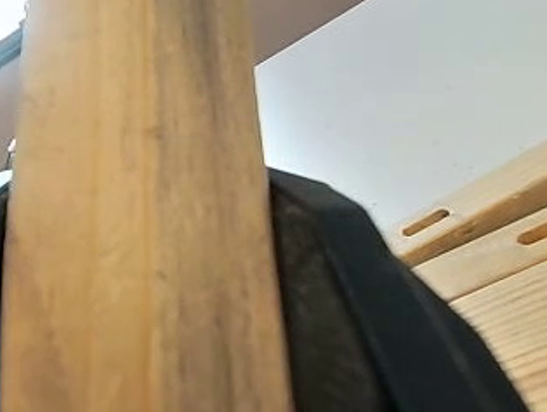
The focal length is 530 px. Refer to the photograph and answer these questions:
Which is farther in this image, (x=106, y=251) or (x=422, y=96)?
(x=422, y=96)

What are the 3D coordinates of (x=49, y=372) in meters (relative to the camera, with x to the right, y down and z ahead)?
(-0.030, 0.023, 0.069)

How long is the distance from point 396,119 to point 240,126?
1.517ft

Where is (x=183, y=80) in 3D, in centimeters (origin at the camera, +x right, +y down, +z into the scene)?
(-1.5, -2.1, 8.8)

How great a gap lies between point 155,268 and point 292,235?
0.020 metres

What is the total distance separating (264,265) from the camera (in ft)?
0.260

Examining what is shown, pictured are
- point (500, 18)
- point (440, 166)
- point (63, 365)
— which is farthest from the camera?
point (500, 18)

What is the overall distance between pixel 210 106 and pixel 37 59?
3.3cm

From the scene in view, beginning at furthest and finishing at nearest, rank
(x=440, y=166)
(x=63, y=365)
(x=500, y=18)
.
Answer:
(x=500, y=18) > (x=440, y=166) > (x=63, y=365)

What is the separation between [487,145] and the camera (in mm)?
439

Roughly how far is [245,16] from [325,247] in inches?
1.88

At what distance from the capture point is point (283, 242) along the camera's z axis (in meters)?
0.081

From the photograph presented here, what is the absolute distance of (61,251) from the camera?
0.074 metres

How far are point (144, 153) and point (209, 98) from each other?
15mm

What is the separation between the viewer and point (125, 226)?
3.03 inches

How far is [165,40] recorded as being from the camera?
0.090 metres

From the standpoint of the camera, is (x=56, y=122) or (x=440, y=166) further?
(x=440, y=166)

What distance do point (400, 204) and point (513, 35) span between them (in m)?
0.238

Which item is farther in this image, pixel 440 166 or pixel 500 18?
pixel 500 18

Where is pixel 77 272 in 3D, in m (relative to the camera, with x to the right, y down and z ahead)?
(-0.028, 0.010, 0.074)

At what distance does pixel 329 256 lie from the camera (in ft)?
0.230

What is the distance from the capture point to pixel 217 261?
0.078m

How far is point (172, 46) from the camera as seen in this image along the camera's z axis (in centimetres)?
9.0
